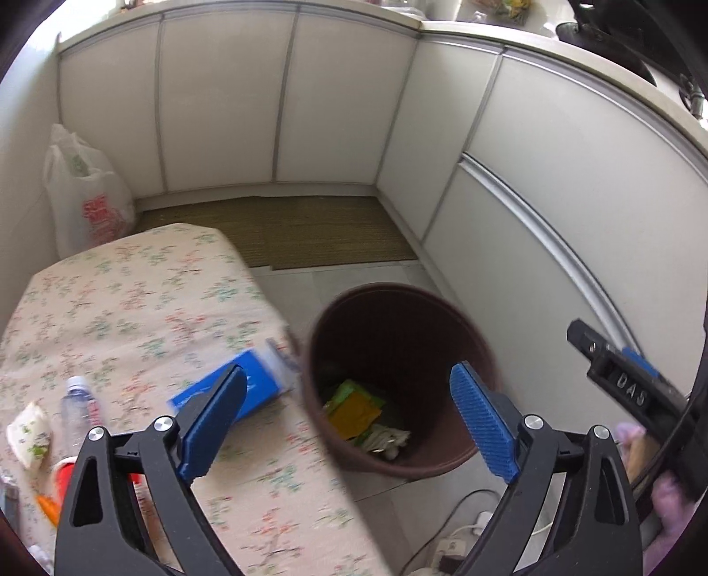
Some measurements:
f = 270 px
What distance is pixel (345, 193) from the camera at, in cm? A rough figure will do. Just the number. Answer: 106
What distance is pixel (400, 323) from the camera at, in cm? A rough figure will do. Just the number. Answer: 43
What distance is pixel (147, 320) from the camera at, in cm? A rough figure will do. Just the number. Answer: 29
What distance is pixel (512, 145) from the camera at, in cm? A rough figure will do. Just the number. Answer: 44
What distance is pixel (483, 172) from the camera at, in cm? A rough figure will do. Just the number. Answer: 54
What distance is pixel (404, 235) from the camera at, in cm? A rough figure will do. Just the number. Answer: 99
